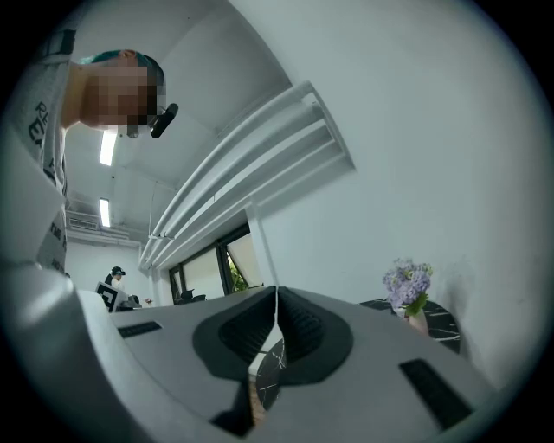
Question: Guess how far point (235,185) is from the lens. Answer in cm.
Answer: 133.0 centimetres

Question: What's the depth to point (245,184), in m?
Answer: 1.360 metres

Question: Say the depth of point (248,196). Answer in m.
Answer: 1.345 metres

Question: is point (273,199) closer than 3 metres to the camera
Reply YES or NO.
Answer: YES

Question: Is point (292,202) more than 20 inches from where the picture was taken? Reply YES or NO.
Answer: YES

